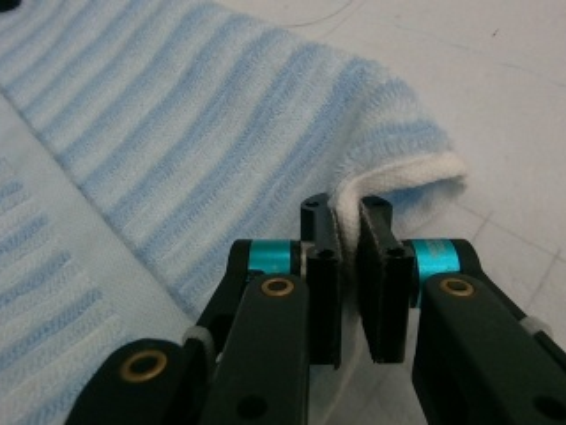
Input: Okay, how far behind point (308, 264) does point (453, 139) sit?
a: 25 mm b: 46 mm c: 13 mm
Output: b
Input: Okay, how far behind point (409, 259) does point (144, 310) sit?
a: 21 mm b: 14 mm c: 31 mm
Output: c
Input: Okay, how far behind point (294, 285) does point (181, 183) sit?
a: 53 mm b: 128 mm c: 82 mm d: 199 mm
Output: a
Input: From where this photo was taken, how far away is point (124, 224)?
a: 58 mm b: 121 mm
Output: b
